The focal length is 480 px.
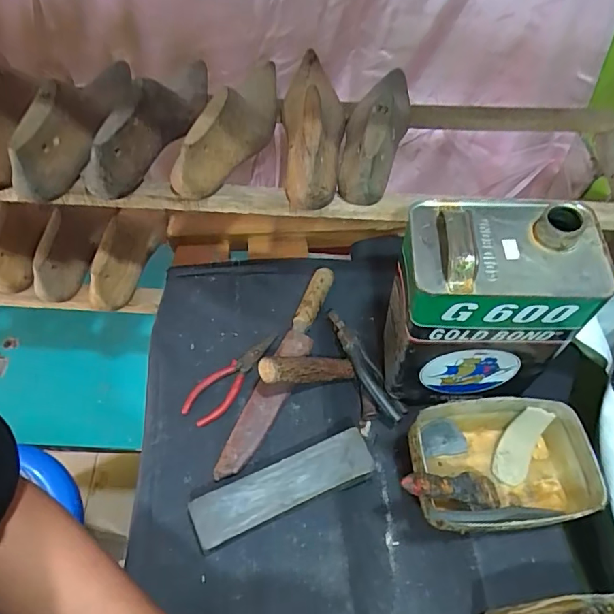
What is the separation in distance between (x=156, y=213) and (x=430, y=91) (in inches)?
23.71

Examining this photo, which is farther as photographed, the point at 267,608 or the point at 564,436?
the point at 564,436

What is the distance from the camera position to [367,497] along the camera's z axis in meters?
0.57

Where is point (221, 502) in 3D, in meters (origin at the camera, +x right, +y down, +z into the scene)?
(-0.087, 0.198, 0.491)

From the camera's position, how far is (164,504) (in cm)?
52.2

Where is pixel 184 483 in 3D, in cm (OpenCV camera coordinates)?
(-13.4, 19.4, 53.2)

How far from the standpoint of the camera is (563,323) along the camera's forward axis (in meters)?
0.42

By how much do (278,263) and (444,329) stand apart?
1.020ft

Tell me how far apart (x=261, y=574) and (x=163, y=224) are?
1.637 ft

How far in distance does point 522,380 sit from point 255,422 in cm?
30.2

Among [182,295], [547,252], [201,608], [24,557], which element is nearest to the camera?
[24,557]

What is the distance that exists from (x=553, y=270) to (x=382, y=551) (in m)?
0.35

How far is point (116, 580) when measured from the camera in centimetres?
35.3

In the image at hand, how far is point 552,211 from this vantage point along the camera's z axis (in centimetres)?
42.3

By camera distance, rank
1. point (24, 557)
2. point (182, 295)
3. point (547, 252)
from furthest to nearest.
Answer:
point (182, 295) > point (547, 252) > point (24, 557)

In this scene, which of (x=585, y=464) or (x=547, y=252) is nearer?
(x=547, y=252)

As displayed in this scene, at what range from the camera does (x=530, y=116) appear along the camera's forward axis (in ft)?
2.11

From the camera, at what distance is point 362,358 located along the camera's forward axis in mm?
635

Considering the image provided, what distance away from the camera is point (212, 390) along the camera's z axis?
0.58 m

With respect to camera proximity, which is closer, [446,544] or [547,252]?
[547,252]

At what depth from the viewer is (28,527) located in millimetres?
353

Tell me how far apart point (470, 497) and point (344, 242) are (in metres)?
0.41

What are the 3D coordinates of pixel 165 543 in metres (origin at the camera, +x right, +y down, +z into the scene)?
(-0.146, 0.245, 0.502)
